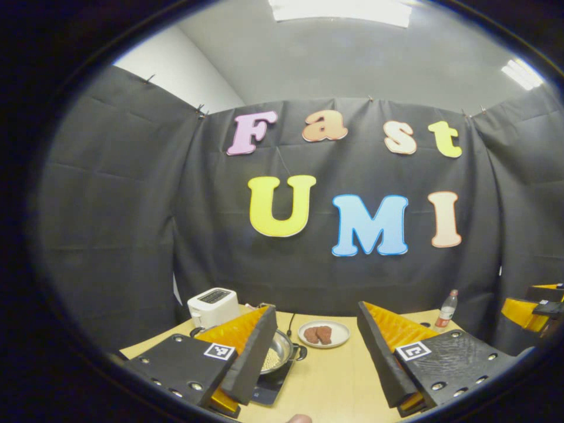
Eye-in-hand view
| depth reading for the spot at pixel 167,283 | 35.9 inches |
| depth reading for the spot at pixel 298,82 | 66.5 inches |
| depth reading for the spot at pixel 396,184 | 30.4 inches |
